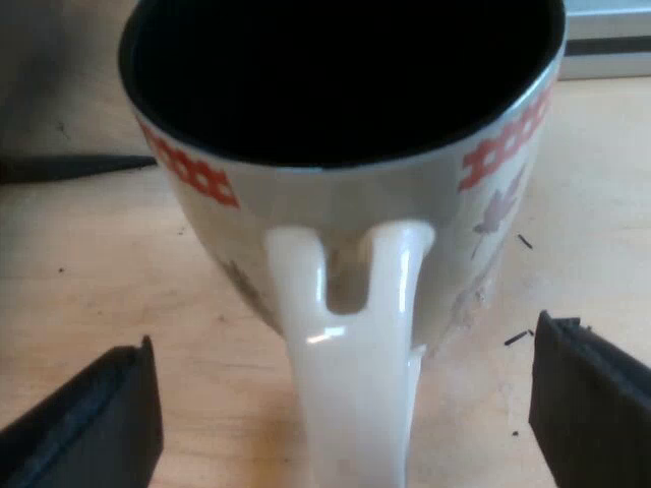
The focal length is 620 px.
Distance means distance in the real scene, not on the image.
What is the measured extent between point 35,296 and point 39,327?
0.01m

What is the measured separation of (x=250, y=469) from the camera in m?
0.17

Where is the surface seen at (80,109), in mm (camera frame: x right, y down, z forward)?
(-89, -51, 221)

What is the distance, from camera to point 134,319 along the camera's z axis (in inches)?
7.95

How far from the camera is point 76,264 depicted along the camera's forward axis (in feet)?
0.72

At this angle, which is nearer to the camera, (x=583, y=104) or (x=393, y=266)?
(x=393, y=266)

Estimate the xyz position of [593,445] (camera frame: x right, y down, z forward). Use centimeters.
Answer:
(3.6, 2.7, 8.8)

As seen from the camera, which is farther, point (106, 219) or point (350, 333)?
point (106, 219)

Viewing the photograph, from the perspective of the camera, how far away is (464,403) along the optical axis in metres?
0.17

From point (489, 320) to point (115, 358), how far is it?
127 millimetres

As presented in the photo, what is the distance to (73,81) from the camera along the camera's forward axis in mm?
211

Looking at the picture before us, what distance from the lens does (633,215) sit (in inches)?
8.36

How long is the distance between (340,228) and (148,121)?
0.03 metres

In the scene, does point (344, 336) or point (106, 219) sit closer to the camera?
point (344, 336)

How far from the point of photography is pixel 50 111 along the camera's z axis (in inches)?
8.71

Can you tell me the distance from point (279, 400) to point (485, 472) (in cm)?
6.0

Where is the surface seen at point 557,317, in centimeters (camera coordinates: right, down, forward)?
(6.8, 1.9, 19.1)

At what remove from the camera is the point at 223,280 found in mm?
209

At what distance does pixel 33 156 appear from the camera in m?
0.24

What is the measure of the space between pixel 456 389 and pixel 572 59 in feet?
0.52

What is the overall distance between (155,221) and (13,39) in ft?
0.24
